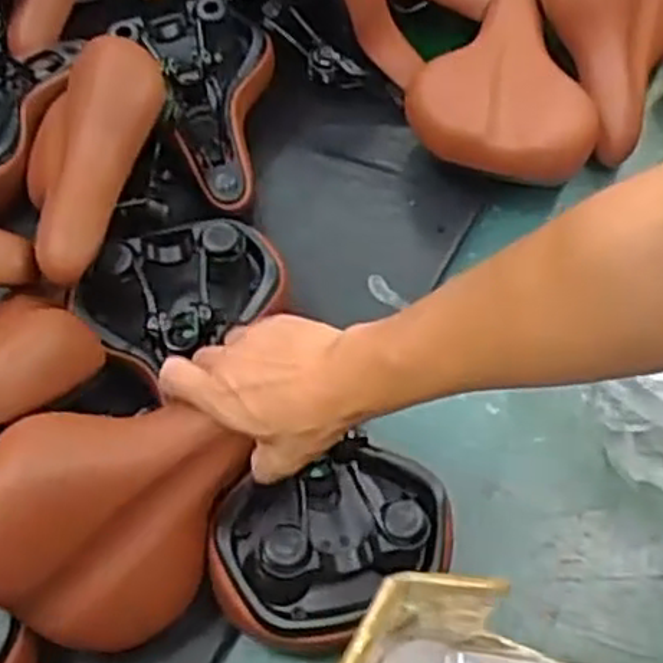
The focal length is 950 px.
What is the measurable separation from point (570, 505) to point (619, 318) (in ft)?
1.28

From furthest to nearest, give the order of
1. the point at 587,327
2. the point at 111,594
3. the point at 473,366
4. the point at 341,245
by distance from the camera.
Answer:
1. the point at 341,245
2. the point at 111,594
3. the point at 473,366
4. the point at 587,327

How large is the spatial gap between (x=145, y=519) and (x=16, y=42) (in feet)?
2.14

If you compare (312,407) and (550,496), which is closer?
(312,407)

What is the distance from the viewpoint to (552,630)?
2.468 ft

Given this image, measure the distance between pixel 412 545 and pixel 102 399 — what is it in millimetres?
291

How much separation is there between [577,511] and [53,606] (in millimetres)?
421

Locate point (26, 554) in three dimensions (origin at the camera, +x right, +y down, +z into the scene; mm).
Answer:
(-205, 150, 654)

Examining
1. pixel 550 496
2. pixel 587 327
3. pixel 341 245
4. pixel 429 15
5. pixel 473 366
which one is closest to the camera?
pixel 587 327

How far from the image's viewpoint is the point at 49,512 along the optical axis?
65.3 centimetres

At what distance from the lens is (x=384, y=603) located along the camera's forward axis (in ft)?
1.79

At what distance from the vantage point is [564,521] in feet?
2.60

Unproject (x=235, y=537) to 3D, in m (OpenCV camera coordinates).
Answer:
(-0.073, 0.156, 0.727)

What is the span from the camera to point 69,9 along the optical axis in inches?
42.76

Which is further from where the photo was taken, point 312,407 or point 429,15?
point 429,15

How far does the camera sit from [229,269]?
850 mm

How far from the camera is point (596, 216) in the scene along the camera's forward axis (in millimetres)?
440

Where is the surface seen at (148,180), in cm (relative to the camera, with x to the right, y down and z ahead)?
(-16.7, -13.9, 88.0)

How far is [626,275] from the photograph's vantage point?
43.6 centimetres

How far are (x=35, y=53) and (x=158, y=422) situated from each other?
0.57 m

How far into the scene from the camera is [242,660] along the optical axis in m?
0.73

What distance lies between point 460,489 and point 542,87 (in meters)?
0.40
